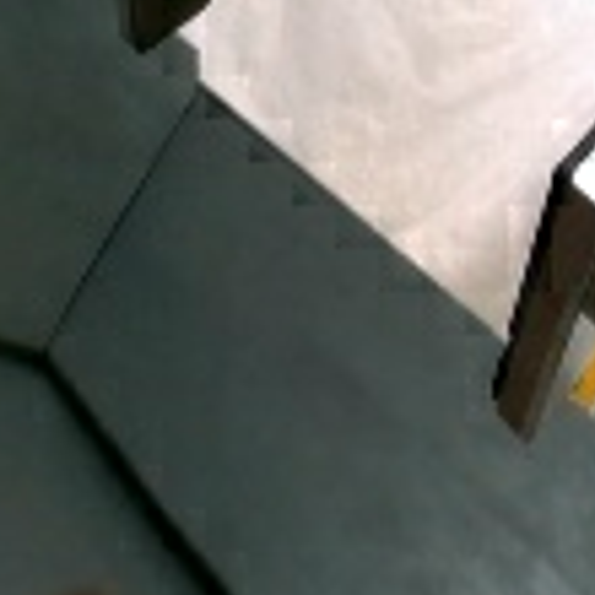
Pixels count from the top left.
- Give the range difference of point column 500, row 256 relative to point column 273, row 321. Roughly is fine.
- 11 centimeters more distance.
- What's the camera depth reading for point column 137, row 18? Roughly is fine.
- 15 centimeters.
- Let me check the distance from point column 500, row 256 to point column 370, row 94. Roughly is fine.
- ~16 centimeters
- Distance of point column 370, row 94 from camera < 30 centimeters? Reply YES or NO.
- NO
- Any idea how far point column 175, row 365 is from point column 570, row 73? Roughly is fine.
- That's roughly 33 centimeters.
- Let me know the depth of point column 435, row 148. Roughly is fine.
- Depth: 65 centimeters.
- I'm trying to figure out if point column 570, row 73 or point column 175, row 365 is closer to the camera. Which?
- It's point column 175, row 365.
